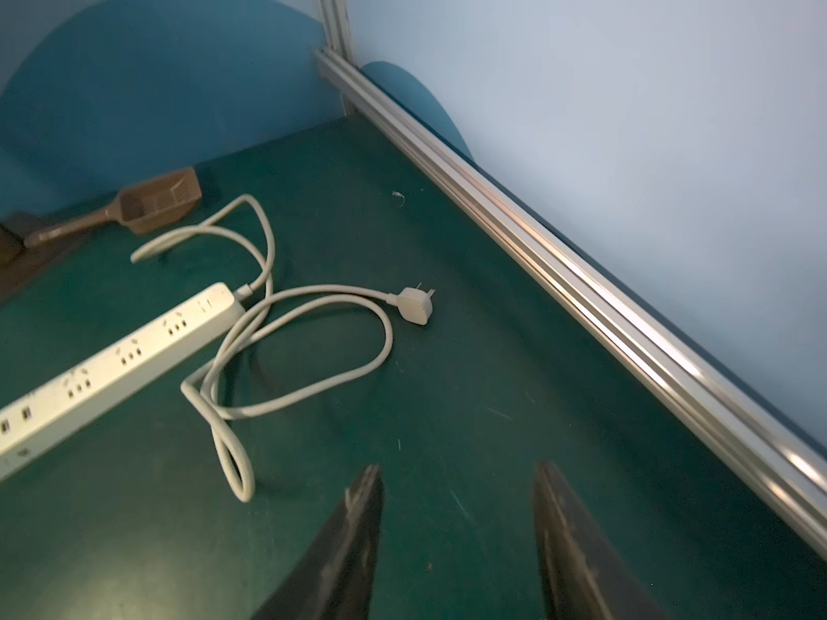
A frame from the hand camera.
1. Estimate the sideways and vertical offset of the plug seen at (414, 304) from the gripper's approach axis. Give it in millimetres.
It's 40 millimetres left and 84 millimetres down in the gripper's frame.
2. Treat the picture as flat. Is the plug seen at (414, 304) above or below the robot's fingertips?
In the picture, the plug seen at (414, 304) is above the robot's fingertips.
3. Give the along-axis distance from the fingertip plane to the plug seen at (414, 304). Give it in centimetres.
About 25.7 centimetres along the axis.
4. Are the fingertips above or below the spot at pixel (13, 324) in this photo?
The fingertips appear below the spot at pixel (13, 324) in the photo.
